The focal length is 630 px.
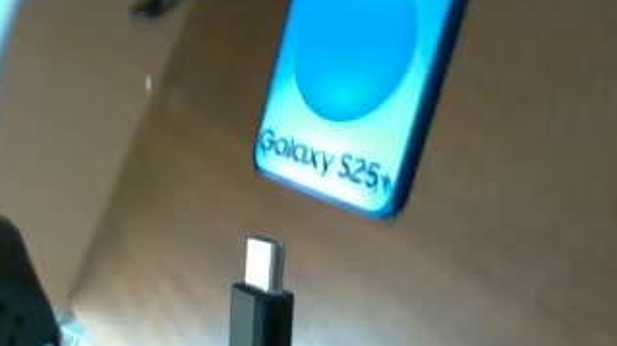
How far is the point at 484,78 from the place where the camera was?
522 millimetres

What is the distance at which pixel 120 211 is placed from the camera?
0.94m

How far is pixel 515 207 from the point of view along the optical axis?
463mm

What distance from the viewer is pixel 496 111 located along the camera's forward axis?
1.654ft

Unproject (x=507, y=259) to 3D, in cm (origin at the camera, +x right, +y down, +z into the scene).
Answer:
(14.1, 6.3, 45.5)

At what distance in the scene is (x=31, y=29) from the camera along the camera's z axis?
0.85 meters

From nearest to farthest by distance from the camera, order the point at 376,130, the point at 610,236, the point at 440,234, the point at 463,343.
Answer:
the point at 376,130 → the point at 610,236 → the point at 463,343 → the point at 440,234

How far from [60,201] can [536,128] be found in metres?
0.72

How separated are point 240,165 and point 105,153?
323mm

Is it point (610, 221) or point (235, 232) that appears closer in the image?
point (610, 221)

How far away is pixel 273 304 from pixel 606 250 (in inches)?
14.75

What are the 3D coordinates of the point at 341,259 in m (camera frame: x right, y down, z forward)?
(0.029, 0.080, 0.572)

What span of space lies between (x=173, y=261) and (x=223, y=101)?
8.45 inches

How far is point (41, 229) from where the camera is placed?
0.94 metres

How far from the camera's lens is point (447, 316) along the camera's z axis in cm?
47.4

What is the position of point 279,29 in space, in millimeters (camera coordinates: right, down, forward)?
(-36, -168, 764)

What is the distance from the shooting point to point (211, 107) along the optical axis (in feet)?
2.72

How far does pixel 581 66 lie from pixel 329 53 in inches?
11.68

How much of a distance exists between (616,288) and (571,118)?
125 millimetres

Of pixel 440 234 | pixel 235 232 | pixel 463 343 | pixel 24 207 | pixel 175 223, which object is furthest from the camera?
pixel 24 207

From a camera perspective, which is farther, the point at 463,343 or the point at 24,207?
the point at 24,207

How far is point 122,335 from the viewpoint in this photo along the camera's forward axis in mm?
821

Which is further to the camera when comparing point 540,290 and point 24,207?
point 24,207
